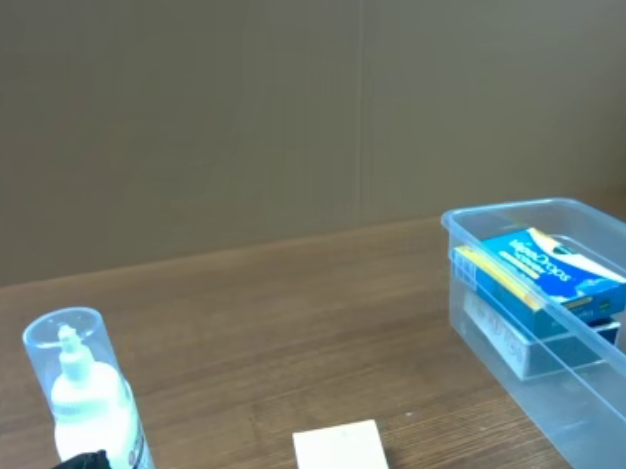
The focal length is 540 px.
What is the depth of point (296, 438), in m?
0.316
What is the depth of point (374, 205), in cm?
66.3
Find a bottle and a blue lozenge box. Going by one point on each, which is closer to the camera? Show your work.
Bottle: pixel (65, 337), depth ≈ 20.8 cm
Blue lozenge box: pixel (575, 281), depth ≈ 37.8 cm
Depths: 20.8 < 37.8
Answer: bottle
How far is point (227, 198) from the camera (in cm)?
58.7
